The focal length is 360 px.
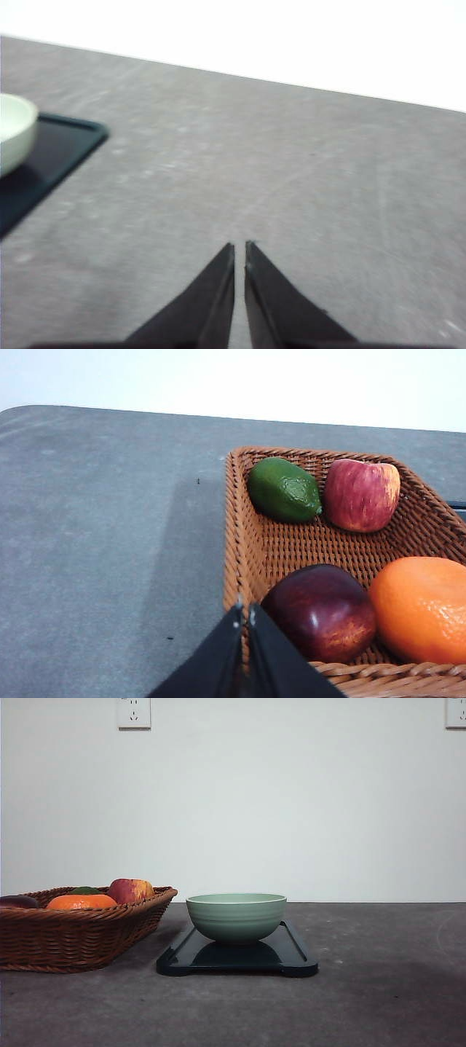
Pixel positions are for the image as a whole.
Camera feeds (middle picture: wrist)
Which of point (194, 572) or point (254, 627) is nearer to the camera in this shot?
point (254, 627)

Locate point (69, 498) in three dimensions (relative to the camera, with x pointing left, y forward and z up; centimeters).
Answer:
(18.2, 41.4, 2.8)

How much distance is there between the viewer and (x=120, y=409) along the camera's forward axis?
0.71 meters

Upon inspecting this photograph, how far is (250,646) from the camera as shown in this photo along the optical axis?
102 millimetres

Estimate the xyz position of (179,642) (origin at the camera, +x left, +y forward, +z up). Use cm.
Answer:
(3.8, 25.7, -8.4)

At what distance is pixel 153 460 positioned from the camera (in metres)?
0.52

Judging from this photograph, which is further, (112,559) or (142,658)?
(112,559)

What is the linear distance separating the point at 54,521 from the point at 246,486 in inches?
7.75

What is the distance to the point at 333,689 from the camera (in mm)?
75

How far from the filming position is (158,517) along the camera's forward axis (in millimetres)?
392

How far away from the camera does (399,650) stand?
217 mm

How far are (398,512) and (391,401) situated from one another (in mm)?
427

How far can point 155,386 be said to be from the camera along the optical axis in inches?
26.84

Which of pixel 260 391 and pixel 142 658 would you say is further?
pixel 260 391

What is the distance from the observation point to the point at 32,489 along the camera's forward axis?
427 mm

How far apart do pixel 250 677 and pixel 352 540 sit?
0.28 meters

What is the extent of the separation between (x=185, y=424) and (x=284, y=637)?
61.3 centimetres
